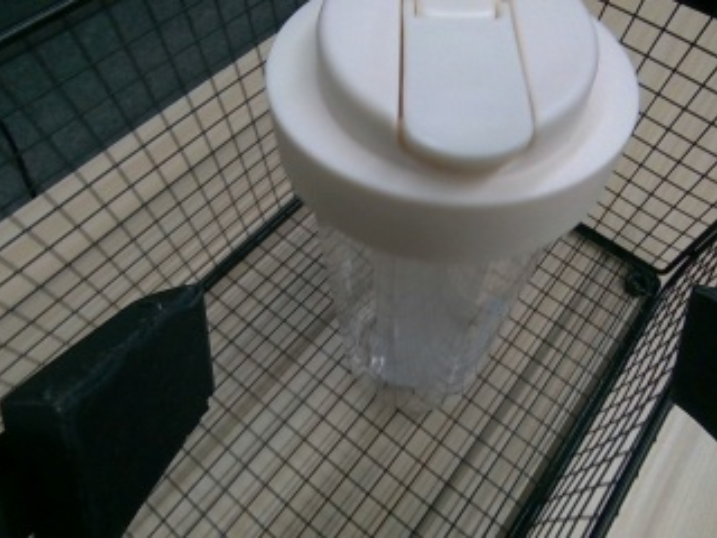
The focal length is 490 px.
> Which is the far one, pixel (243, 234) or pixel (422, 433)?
pixel (243, 234)
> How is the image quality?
Dim, slightly soft and grainy.
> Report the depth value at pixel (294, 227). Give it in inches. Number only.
12.0
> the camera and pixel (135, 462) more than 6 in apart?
No.
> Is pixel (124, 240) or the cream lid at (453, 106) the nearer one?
cream lid at (453, 106)
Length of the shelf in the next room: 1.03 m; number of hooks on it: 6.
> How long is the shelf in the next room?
The shelf in the next room is 1.03 m long.
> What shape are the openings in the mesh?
The openings are roughly square.
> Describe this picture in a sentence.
A clear container with a pale lid stands in a black wire mesh basket on a light wood-grain surface, with dark gripper fingers at the edges of the view.
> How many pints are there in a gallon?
There are 8 pints in a gallon.
